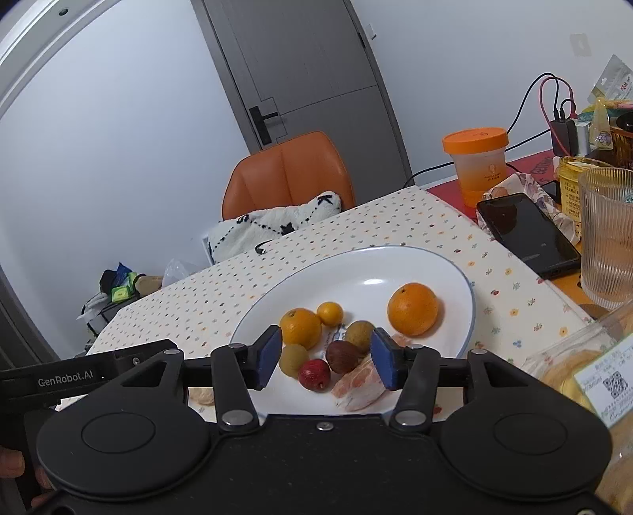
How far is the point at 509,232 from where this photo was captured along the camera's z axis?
0.913ft

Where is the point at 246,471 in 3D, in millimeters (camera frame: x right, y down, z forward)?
(-14, 37, 41)

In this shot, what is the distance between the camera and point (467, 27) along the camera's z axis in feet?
2.135

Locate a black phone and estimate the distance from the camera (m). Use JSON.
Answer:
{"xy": [530, 234], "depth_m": 0.261}

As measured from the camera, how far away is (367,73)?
1.487 m

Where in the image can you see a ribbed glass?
(607,234)

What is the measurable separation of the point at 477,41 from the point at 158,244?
1.994 metres

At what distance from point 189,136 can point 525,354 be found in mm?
1818

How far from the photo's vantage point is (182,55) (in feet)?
4.201

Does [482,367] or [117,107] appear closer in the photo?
[482,367]

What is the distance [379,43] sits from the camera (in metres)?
1.287

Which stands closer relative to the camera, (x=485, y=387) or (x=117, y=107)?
(x=485, y=387)

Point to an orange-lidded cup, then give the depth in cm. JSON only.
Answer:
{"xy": [477, 166], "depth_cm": 35.6}

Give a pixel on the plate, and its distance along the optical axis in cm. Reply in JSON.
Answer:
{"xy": [396, 269], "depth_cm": 28.4}

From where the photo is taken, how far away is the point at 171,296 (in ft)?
1.682

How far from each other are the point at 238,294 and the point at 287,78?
1.500 m

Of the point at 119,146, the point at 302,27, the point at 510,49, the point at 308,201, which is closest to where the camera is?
the point at 510,49

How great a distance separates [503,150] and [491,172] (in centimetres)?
4.0

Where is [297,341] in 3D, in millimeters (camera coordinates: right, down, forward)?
(-23, 66, 243)

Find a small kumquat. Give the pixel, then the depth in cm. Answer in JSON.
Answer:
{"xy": [329, 313], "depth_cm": 26.1}

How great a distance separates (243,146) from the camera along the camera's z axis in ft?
5.191

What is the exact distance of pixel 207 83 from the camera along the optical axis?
1387 mm
